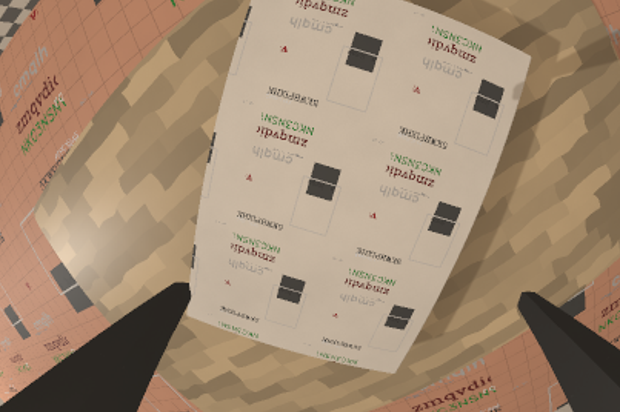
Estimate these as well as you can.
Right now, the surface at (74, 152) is 9.9 inches from the gripper tips.
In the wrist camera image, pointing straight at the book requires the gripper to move up.
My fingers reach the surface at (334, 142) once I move 0.4 inches to the left, 1.3 inches up and 3.5 inches forward.
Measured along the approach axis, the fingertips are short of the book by 3.5 inches.
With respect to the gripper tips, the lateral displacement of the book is 0.1 inches to the left.
